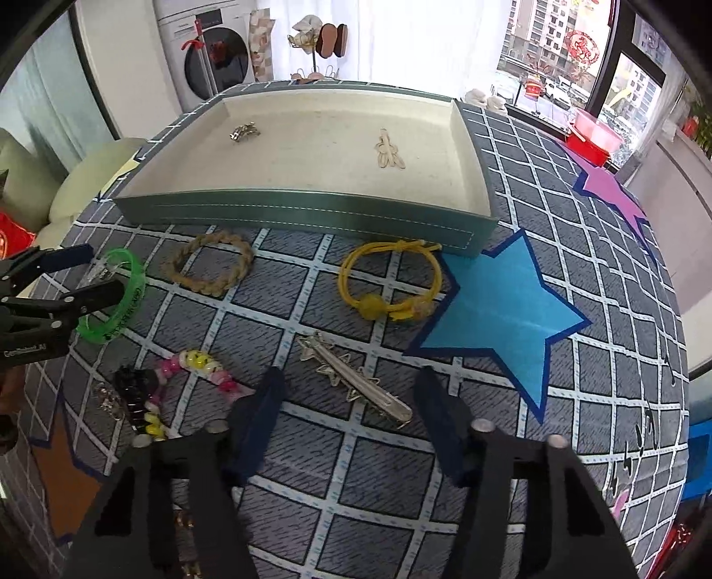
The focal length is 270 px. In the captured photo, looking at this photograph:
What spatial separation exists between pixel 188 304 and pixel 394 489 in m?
0.15

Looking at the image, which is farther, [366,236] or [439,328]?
[366,236]

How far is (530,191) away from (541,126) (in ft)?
5.98

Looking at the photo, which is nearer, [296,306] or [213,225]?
[296,306]

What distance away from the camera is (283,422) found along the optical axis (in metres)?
0.12

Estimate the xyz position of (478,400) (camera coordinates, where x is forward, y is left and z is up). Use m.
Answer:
(0.118, -0.064, -0.047)

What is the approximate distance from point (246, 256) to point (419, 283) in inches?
4.04

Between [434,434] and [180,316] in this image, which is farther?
[180,316]

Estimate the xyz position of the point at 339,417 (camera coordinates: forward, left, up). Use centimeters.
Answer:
(11.7, 0.4, -5.2)

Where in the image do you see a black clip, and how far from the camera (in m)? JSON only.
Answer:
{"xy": [134, 388], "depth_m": 0.103}

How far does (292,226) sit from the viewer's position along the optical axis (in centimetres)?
16.4

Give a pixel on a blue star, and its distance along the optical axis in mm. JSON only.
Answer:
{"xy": [503, 307], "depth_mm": 142}

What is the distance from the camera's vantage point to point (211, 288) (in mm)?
144

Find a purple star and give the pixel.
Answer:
(610, 187)

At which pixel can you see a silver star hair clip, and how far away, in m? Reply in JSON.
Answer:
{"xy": [352, 379], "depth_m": 0.121}

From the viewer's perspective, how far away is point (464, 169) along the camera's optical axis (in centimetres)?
19.6

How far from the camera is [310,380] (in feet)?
0.41

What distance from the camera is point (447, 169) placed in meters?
0.20

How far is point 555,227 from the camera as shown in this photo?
176 mm

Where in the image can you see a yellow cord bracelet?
(387, 276)

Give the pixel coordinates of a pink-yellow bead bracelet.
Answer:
[205, 363]

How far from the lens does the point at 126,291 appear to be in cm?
13.5

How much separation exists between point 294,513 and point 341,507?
0.070 feet
